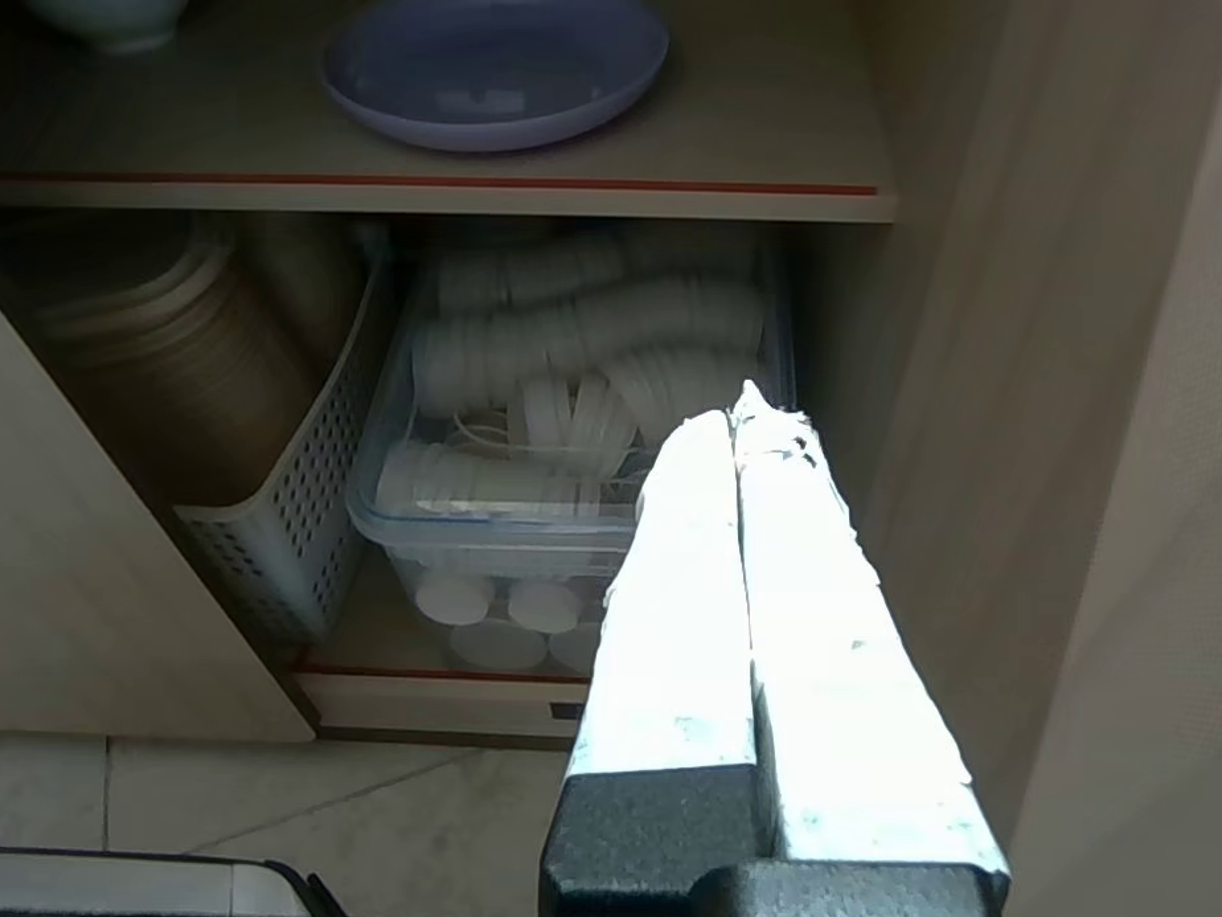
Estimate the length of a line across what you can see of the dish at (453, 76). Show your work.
Physical span ≈ 18.6 cm
Edges: (322, 76), (657, 76)
Apparent span = 657 - 322 = 335 px
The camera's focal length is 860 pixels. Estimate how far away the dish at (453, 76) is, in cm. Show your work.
Depth = focal length · physical span / apparent span = 860 · 18.6 / 335 = 47.7 cm
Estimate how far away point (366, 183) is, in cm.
44.0
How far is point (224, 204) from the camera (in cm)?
44.9
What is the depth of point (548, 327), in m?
0.679
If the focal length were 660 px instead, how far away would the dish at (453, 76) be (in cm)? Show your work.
Depth = focal length · physical span / apparent span = 660 · 18.6 / 335 = 36.6 cm
